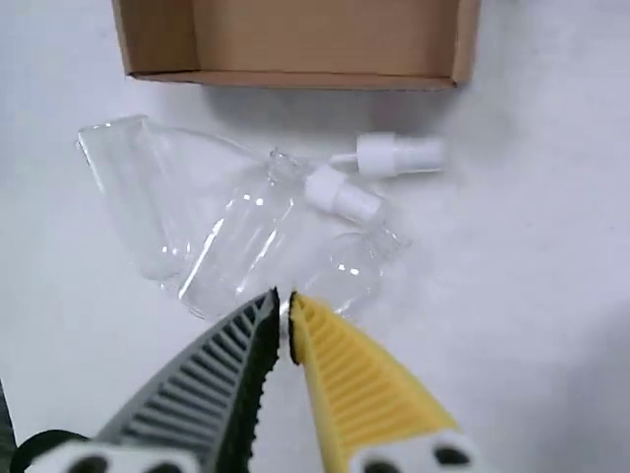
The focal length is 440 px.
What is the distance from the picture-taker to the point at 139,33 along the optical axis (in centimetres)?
20.8

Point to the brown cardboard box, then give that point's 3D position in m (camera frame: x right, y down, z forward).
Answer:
(296,44), at (-0.010, -0.099, 0.229)

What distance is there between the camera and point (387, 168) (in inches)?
8.67

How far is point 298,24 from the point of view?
22.6 centimetres

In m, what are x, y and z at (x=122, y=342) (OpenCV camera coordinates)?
(-0.149, 0.081, 0.344)

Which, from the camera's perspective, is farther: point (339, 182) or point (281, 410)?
point (281, 410)

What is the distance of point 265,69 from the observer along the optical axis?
0.780 ft

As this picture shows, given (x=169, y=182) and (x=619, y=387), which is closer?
(x=619, y=387)

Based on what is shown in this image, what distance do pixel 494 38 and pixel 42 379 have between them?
0.438 m

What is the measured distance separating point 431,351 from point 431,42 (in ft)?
0.531

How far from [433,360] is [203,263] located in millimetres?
156

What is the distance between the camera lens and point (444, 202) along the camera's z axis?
8.96 inches

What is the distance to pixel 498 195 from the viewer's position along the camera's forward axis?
0.218m

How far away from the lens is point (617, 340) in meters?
0.216

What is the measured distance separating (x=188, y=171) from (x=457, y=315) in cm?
18.1

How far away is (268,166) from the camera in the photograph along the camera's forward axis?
25.7cm

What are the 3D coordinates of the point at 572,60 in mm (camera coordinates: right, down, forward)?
(111, -76, 191)

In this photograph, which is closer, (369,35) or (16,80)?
(369,35)
